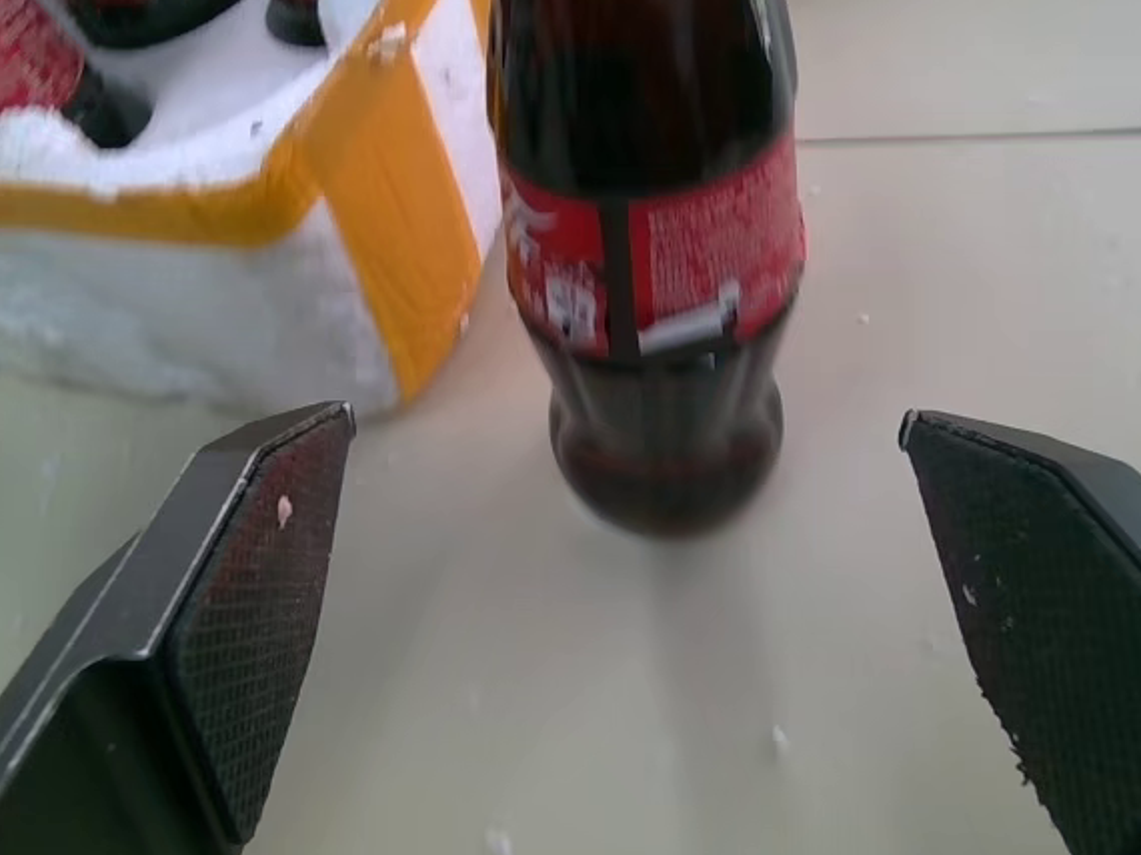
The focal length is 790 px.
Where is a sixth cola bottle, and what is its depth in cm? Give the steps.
Location: (683, 269)
Edge pixels: (505, 226), (799, 208)
Size in pixels = sqrt((799 - 505)^2 + (226 - 208)^2) = 295 px
Physical size: about 4.8 cm
Distance = focal length * physical size / size in pixels = 790 * 4.8 / 295 = 12.9 cm
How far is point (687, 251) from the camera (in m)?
0.120
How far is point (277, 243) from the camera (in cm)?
16.2
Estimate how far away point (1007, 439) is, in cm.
8.3
